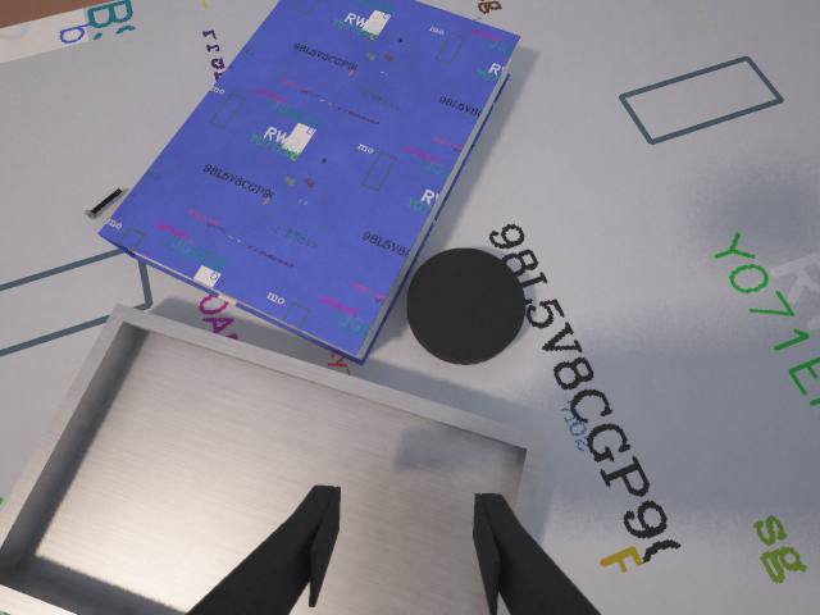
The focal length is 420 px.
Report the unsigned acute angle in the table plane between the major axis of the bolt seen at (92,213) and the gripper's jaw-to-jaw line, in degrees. 52 deg.
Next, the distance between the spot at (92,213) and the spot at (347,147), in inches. 5.3 in.
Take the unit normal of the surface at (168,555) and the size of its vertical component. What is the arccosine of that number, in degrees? 0 deg.
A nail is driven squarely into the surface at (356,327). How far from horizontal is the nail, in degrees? 90 deg.
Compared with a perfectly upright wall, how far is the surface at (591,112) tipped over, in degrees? 90 deg.
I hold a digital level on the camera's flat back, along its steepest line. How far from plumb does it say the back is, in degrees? 72 deg.
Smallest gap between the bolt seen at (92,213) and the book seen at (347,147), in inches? 1.0 in.
